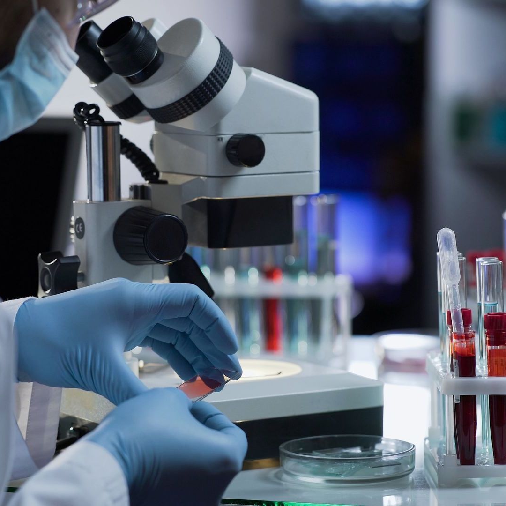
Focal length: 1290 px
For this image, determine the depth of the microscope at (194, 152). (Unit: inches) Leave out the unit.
41.3
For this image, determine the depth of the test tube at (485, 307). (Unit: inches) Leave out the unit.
37.4
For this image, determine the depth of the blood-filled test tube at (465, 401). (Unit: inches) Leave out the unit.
36.4
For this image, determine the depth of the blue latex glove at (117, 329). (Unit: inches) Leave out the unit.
36.0
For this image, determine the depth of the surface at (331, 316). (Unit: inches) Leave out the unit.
57.7
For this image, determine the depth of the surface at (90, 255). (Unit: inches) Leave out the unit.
40.3
